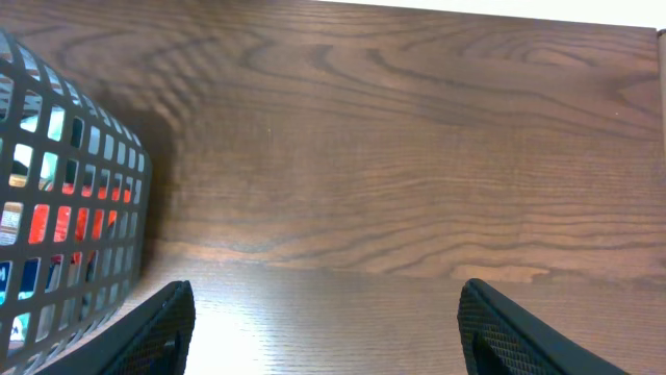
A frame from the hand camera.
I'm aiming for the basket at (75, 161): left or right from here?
left
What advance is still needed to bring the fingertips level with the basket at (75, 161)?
16.7 centimeters
